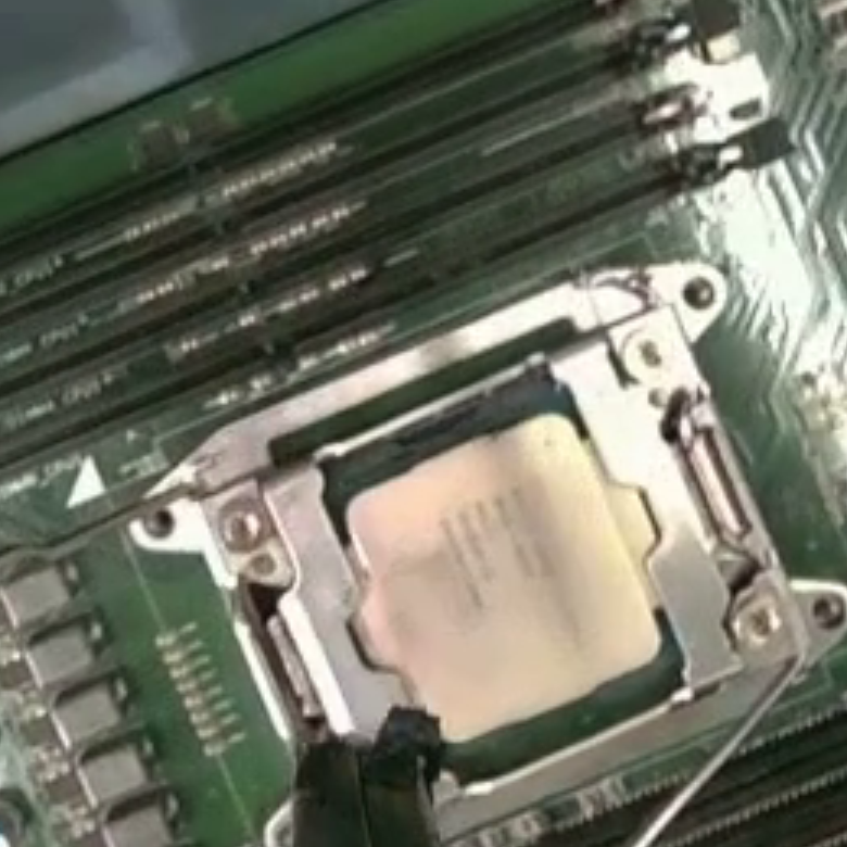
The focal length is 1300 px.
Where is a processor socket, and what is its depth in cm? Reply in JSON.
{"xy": [496, 532], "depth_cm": 20.1}
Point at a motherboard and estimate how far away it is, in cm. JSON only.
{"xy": [744, 320], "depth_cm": 21.0}
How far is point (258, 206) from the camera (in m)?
0.206
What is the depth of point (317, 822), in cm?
13.0
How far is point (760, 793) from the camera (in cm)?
20.7
